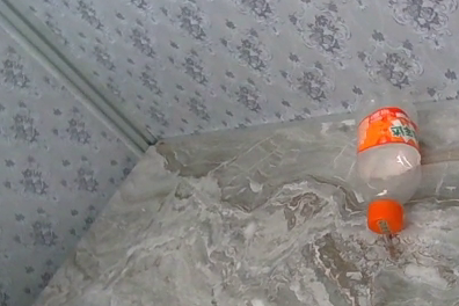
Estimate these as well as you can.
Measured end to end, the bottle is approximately 12.6 centimetres.
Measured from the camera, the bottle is 39.9 centimetres away.
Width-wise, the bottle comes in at 5.5 centimetres.
